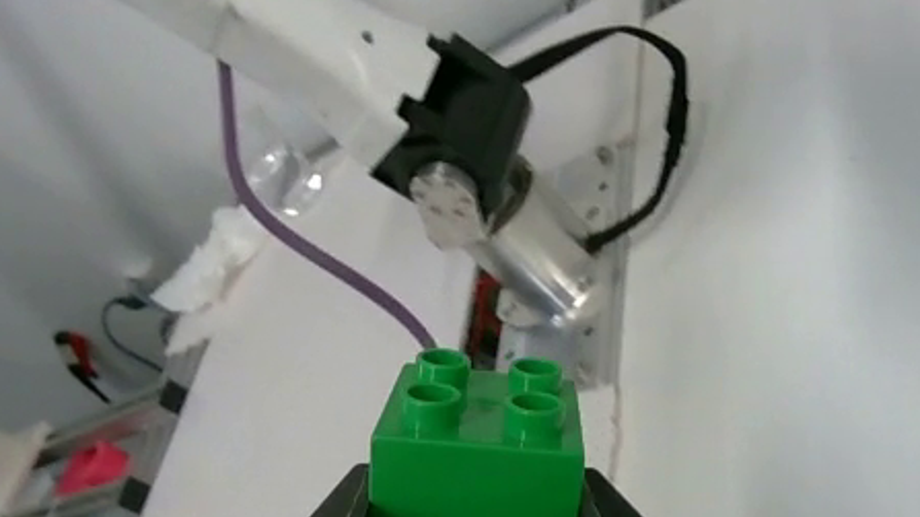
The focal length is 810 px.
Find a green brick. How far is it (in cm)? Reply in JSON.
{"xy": [478, 452], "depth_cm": 12.1}
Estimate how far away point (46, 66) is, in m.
0.97
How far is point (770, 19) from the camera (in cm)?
53.9
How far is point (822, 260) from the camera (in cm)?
41.4
